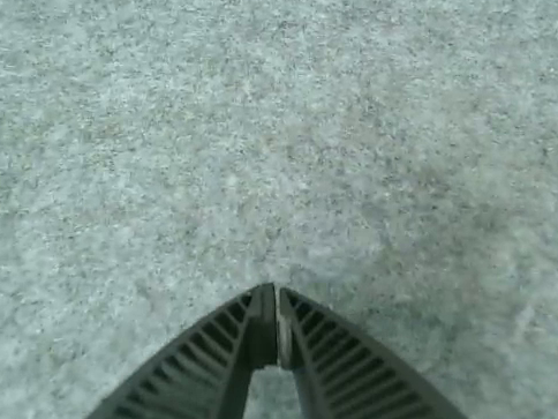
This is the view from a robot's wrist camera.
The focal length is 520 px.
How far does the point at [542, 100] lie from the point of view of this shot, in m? 0.197 metres.
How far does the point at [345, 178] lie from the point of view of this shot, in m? 0.184 metres.
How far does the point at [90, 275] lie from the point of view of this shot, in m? 0.171 metres.
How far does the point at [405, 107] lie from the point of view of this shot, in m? 0.197 metres.
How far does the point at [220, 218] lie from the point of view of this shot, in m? 0.179 metres.
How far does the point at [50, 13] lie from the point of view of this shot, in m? 0.220 metres.
